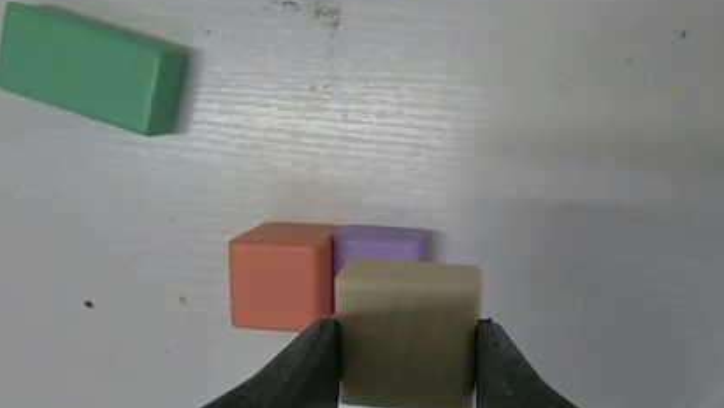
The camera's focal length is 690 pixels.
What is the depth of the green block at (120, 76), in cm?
22.4
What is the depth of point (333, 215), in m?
0.241
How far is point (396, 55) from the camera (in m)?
0.226
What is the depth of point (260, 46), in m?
0.232
